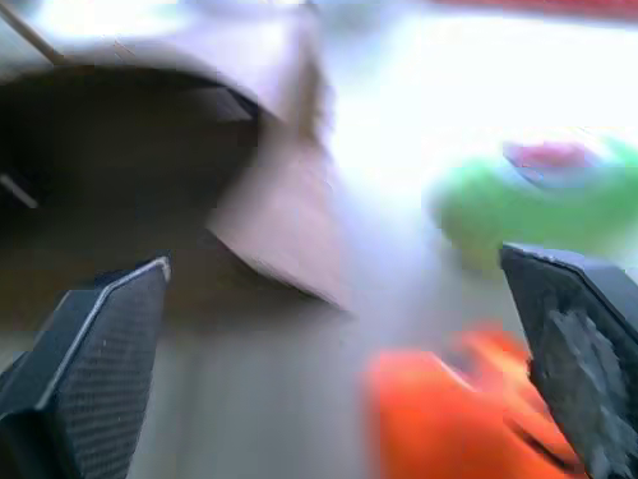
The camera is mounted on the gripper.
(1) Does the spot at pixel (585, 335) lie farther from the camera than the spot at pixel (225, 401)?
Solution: no
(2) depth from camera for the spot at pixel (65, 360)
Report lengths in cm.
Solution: 6.3 cm
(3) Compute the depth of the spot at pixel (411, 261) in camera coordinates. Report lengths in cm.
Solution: 22.1 cm
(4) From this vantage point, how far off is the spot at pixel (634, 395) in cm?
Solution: 6.7 cm
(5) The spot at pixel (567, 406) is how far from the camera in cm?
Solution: 8.0 cm
